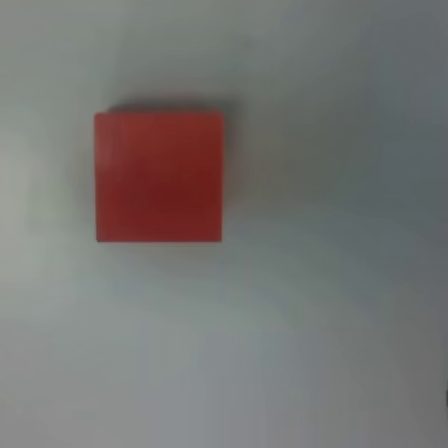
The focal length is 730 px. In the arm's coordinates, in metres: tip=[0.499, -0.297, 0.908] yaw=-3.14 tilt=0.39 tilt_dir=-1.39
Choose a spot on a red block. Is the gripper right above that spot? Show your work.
Red block: pixel (158, 159)
Spot straight below the gripper: (173, 252)
Error right in the picture ≈ -0.005 m
Error up in the picture ≈ 0.029 m
Picture right, in the arm's axes = (cos(yaw), sin(yaw)) = (cos(-3.14), sin(-3.14)) = (-1.000, -0.002)
Picture up, in the arm's axes = (-sin(yaw), cos(yaw)) = (0.002, -1.000)
Move = error right · picture right + error up · picture up = -0.005 · (-1.000, -0.002) + 0.029 · (0.002, -1.000) = (0.005, -0.029) m
New position = tip + move = (0.499, -0.297) + (0.005, -0.029) = (0.504, -0.326) m
Length of the move = √(0.005² + (-0.029)²) = 0.029 m
Lined up (within 0.02 m)? 0.029 ≥ 0.02, so no
